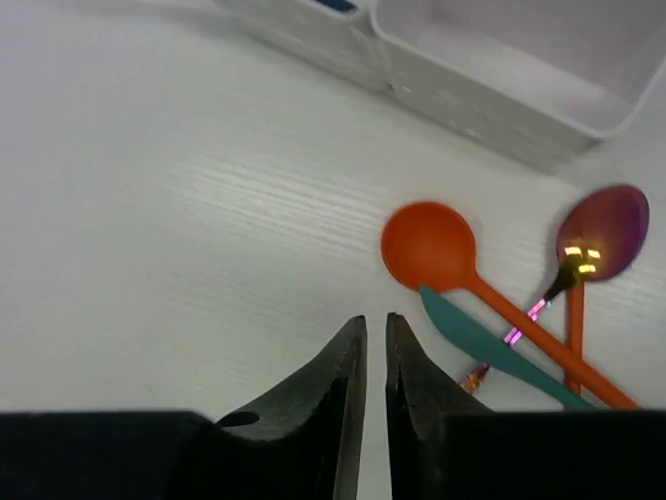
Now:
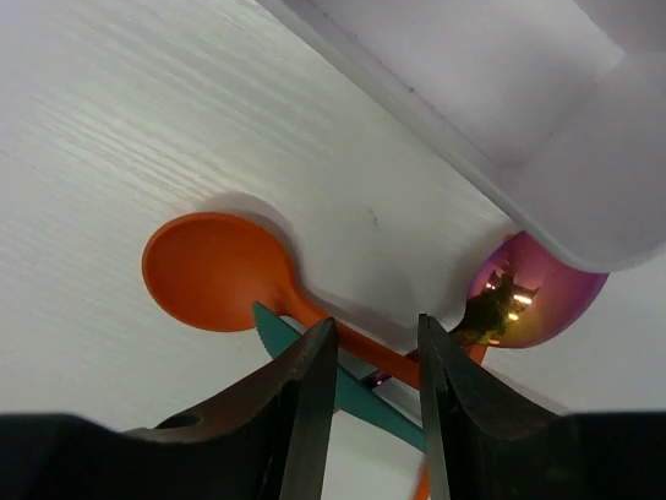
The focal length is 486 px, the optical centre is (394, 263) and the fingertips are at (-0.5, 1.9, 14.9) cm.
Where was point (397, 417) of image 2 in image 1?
[530, 367]
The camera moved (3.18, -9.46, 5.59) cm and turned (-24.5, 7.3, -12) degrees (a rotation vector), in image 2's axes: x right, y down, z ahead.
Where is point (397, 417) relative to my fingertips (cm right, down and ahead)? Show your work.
Match in image 1: (530, 367)
Lens distortion: small
Without the rotation = (530, 367) rotated by (24.5, -7.3, 12) degrees = (462, 176)
Parallax in y = 176 - 417 = -241 px
Pixels from centre = 176 - 263 = -87 px
Depth = (focal length * move down - pixels from centre * move ahead) / parallax = (486 * (-9.46) - (-87) * 5.59) / (-241) = (-4597.56 - (-486.33)) / (-241) = -4111.23 / (-241) = 17.1 cm
Right of the camera = (x - centre x) * depth / focal length = (397 - 394) * 17.1 / 486 = 0.1 cm
Down from the camera = (y - centre y) * depth / focal length = (417 - 263) * 17.1 / 486 = 5.4 cm
From the fingertips = (right, down, depth) - fingertips = (0.1, 5.4, 17.1) - (-0.5, 1.9, 14.9) = (0.6, 3.5, 2.2) cm
Is that point where the fingertips would close? no
